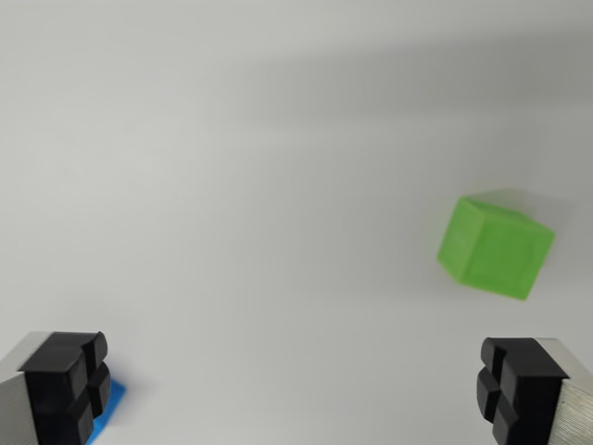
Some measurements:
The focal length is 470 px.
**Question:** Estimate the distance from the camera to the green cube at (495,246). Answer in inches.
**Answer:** 13.2 inches

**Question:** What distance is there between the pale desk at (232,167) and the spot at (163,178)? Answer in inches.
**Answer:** 2.2 inches

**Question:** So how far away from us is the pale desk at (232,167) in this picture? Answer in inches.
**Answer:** 14.6 inches

